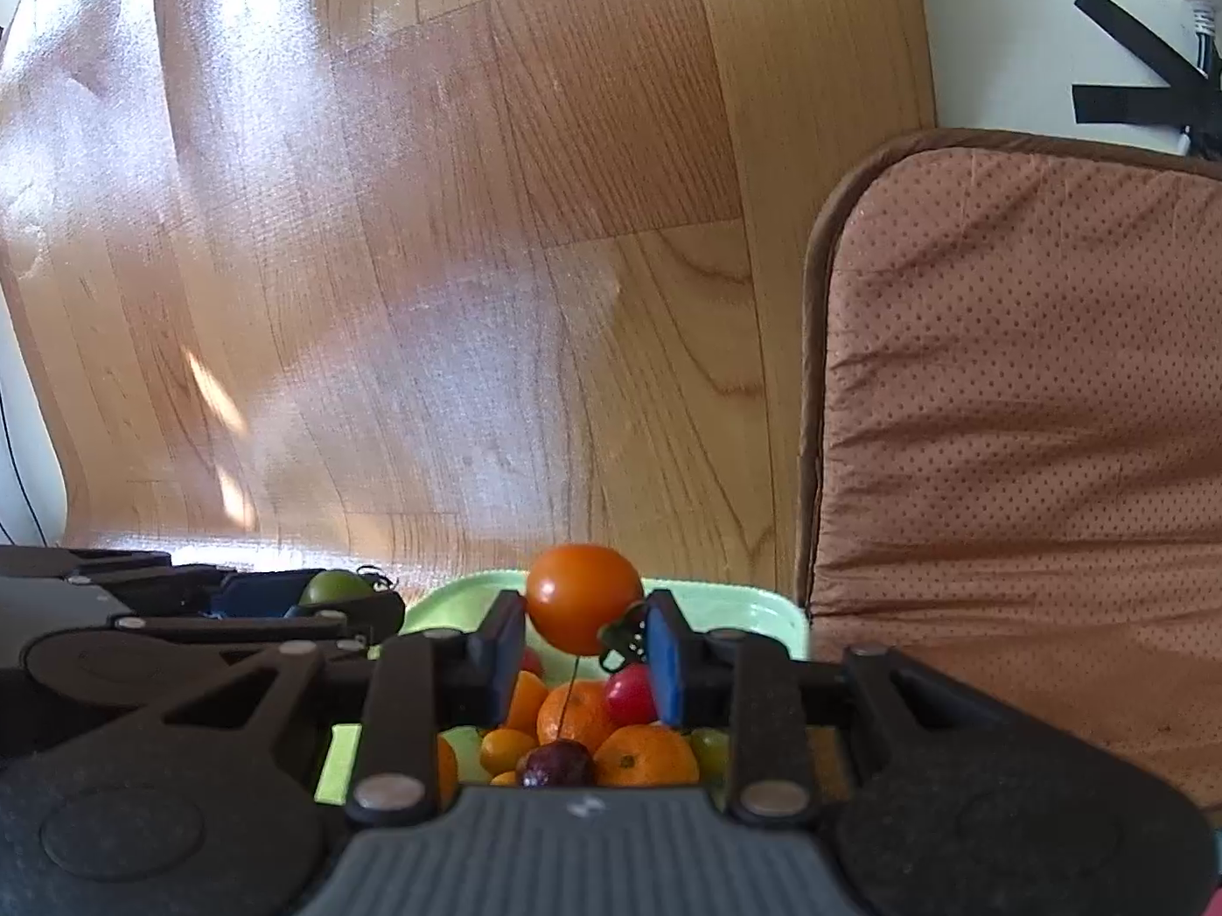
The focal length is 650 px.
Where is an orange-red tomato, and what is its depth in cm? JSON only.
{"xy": [579, 590], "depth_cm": 14.0}
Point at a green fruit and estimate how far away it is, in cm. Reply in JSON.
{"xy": [331, 586], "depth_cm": 21.0}
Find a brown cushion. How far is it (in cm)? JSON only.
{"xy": [1050, 440], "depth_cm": 23.9}
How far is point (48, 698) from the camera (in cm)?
8.3
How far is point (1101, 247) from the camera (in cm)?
19.9
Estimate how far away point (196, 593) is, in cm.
18.4
